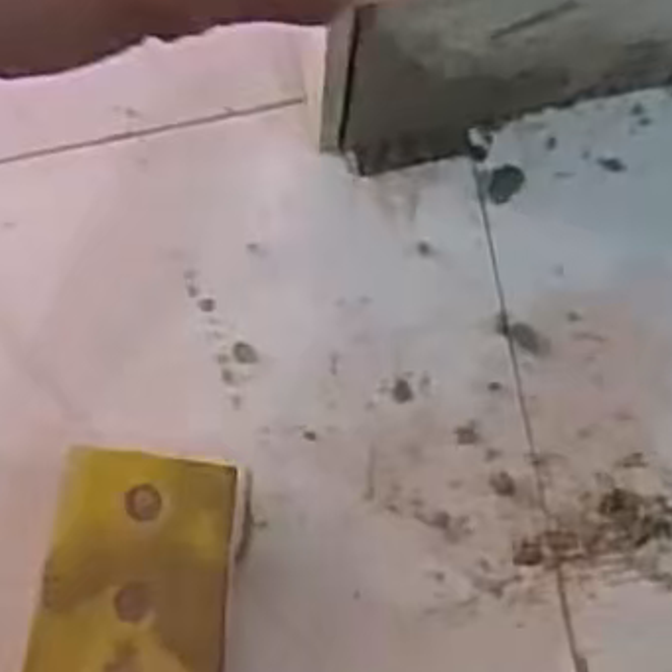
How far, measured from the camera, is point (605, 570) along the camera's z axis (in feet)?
1.583

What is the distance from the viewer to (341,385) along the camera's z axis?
0.487 meters

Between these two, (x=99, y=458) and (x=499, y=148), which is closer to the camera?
(x=99, y=458)

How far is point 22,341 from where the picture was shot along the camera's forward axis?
490mm

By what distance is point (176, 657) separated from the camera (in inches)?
17.37

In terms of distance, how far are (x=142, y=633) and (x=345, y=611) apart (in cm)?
8.2

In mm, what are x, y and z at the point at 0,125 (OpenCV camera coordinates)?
(-133, -83, 498)

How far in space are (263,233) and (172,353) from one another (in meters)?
0.059

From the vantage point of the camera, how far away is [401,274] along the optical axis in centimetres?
49.2

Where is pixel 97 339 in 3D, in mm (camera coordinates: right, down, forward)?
(-95, 2, 490)

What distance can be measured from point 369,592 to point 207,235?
15.4 centimetres

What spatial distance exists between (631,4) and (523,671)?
24.6 cm

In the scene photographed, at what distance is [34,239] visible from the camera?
1.627ft

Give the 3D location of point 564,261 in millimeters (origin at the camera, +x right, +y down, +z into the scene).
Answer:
(90, -29, 494)

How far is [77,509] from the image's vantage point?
44.6 cm

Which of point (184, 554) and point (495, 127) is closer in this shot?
point (184, 554)

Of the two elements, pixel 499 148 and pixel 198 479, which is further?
pixel 499 148

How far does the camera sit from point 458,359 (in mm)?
489

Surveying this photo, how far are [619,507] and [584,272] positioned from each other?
93 mm

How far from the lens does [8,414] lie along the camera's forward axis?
486mm

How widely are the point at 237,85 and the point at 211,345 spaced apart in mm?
107
